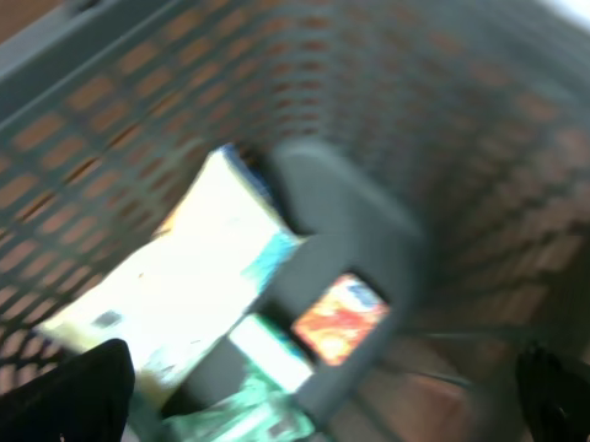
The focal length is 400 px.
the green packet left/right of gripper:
left
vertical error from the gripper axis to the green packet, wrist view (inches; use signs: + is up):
-8.9
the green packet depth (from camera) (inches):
13.4
